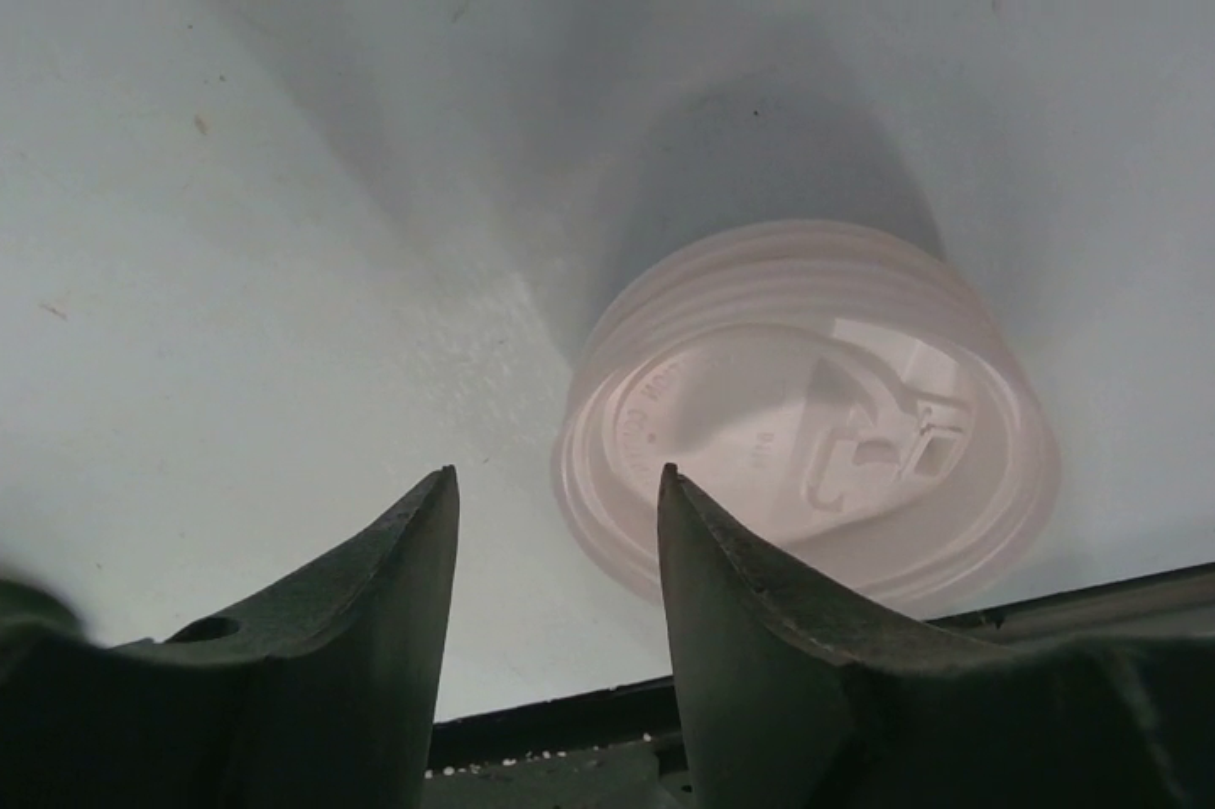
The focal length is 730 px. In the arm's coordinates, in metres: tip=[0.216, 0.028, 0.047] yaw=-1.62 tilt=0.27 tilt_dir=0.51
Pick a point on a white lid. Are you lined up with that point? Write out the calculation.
White lid: at (798, 369)
Where the gripper would land: (563, 451)
Offset right in the picture ≈ 0.047 m
Offset up in the picture ≈ 0.019 m
Picture right, in the arm's axes = (cos(yaw), sin(yaw)) = (cos(-1.62), sin(-1.62)) = (-0.049, -0.999)
Picture up, in the arm's axes = (-sin(yaw), cos(yaw)) = (0.999, -0.049)
Move = offset right × picture right + offset up × picture up = 0.047 × (-0.049, -0.999) + 0.019 × (0.999, -0.049) = (0.017, -0.048) m
Goal = tip + move = (0.216, 0.028) + (0.017, -0.048) = (0.233, -0.020) m
Distance to move = √(0.017² + (-0.048)²) = 0.051 m
Lined up (within 0.02 m)? 0.051 ≥ 0.02, so no
